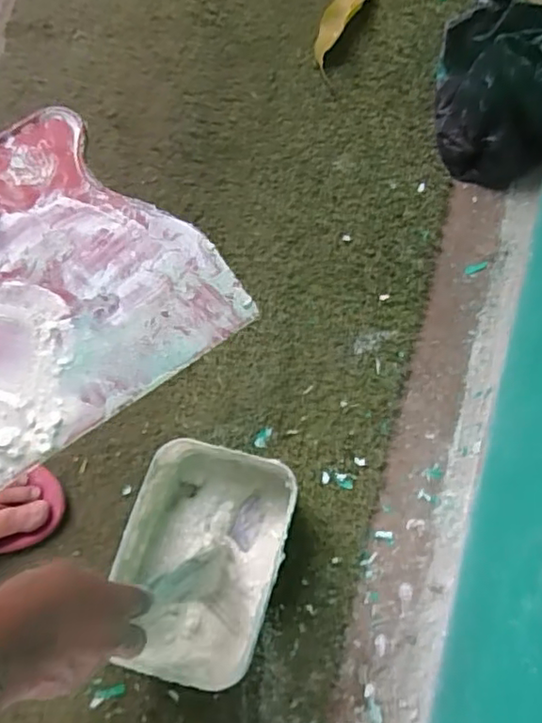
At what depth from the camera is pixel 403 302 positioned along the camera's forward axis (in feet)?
2.226

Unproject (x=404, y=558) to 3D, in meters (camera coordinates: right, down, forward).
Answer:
(0.140, 0.204, 0.616)

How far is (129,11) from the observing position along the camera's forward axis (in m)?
0.823

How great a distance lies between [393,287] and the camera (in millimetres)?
682

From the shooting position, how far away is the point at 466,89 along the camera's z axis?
0.650m

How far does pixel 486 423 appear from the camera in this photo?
2.121ft

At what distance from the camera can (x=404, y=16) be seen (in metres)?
0.770

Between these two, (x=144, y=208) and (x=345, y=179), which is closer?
(x=144, y=208)

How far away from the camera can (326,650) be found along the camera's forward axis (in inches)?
23.76

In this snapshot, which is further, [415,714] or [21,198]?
[415,714]

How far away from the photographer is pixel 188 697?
0.614 m

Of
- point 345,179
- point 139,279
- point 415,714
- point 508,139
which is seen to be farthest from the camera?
point 345,179

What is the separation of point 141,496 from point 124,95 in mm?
536

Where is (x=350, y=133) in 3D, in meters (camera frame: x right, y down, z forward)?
(0.102, -0.290, 0.738)

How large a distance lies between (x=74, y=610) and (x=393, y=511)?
1.074 feet

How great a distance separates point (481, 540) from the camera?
1.787 feet

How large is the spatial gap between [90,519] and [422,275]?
45.4cm

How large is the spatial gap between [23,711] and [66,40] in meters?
0.805

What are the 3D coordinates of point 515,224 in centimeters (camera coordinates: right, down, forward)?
(29.9, -16.8, 69.1)

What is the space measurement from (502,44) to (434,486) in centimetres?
47.4

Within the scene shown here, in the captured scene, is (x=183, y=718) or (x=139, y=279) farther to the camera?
(x=183, y=718)

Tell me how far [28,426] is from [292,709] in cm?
45.2

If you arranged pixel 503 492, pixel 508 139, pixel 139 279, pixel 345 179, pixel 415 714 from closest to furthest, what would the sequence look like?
pixel 139 279
pixel 503 492
pixel 415 714
pixel 508 139
pixel 345 179
